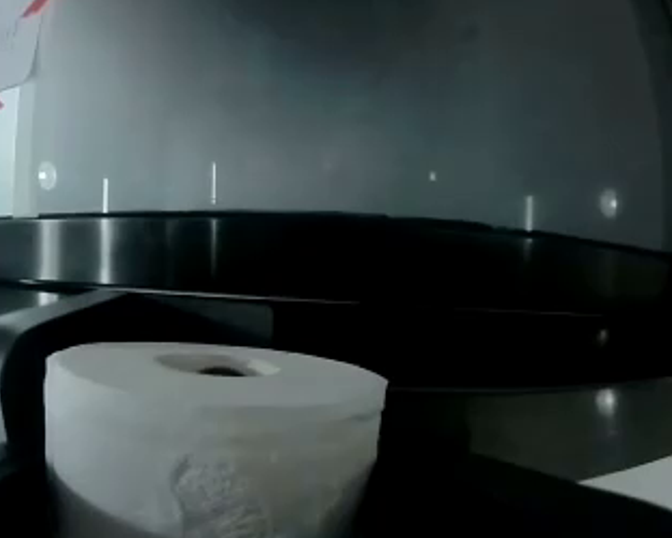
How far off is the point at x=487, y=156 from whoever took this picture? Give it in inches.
Around 16.0 in
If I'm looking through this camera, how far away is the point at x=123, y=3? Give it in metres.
Around 0.314 m
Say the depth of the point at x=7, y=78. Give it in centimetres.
Around 28.9 cm
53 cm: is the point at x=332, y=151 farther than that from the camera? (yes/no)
No
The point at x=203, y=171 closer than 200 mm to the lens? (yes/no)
No
